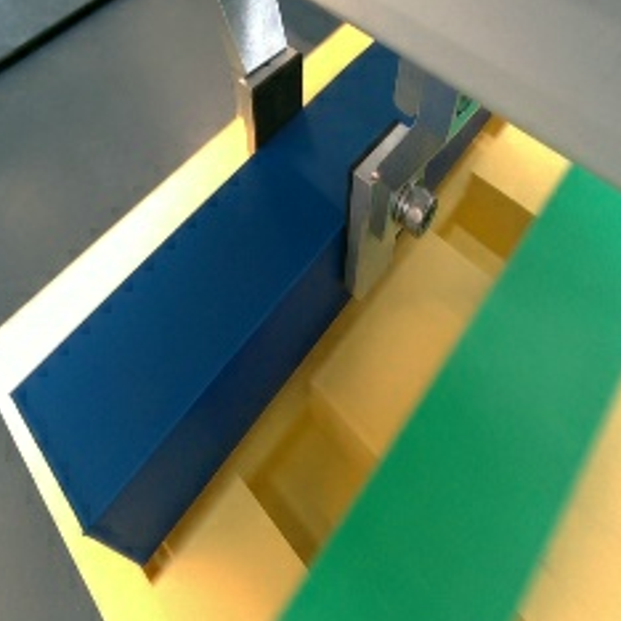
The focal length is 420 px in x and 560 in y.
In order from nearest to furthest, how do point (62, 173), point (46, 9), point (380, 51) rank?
point (380, 51), point (62, 173), point (46, 9)

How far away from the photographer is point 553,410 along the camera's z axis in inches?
4.20

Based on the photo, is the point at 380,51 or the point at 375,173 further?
the point at 380,51

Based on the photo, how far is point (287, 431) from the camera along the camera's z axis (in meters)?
0.15

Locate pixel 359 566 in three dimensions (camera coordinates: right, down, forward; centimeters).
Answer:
(1.1, 4.3, 9.2)

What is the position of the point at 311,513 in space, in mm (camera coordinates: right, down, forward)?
(0, 53, 143)

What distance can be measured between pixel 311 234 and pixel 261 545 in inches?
2.84

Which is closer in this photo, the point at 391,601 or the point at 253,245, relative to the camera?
the point at 391,601

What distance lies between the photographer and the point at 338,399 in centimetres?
13.8

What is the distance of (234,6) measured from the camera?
136 mm

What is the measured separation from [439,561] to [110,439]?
0.270 ft

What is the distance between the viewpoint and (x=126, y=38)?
0.33 m

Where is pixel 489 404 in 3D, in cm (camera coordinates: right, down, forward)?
(4.6, 1.8, 10.8)

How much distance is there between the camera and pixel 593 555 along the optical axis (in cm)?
11.7

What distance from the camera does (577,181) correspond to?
0.14m

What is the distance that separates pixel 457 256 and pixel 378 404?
0.06 m

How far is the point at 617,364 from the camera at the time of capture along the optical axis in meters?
0.11

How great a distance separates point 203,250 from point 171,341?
25 millimetres

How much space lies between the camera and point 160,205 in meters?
0.18

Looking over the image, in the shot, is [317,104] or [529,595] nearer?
[529,595]

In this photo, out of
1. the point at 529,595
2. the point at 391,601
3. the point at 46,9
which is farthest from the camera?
the point at 46,9

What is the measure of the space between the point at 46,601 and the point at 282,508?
0.10m
